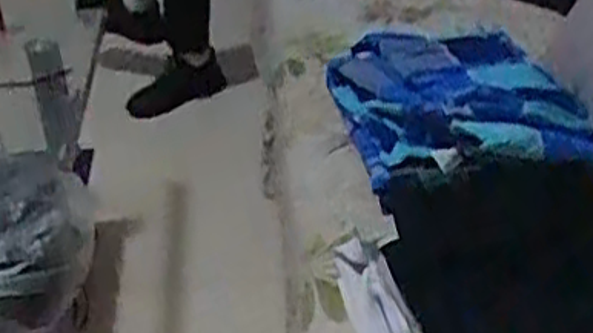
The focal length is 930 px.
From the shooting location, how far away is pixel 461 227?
1.015 metres

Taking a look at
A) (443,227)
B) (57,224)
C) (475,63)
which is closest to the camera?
(443,227)

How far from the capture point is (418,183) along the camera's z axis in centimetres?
106.2

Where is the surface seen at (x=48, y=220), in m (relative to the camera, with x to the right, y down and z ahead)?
(-0.290, 0.063, 1.098)

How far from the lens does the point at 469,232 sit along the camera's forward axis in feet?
3.347

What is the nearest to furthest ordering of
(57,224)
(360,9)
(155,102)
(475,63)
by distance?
(57,224) → (475,63) → (360,9) → (155,102)

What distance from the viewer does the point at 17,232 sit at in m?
1.017

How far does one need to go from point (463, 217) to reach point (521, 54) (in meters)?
0.461

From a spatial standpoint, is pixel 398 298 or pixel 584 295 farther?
pixel 584 295

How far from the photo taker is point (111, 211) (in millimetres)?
1818

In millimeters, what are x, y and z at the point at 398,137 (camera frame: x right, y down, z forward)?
(131, -37, 1196)

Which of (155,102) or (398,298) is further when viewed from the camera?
(155,102)

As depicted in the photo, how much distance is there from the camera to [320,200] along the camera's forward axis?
1.216 meters

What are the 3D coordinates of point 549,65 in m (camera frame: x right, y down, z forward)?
(0.378, -0.152, 1.396)

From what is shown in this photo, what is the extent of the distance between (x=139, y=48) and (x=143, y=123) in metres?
0.184

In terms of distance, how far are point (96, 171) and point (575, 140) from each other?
93.8 centimetres

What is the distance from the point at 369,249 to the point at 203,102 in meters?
1.705

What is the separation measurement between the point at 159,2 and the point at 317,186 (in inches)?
42.96

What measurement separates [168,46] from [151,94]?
0.132 m

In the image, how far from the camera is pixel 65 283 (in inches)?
41.08

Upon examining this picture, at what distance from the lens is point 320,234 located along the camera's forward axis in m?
1.133

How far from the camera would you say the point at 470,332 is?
40.05 inches
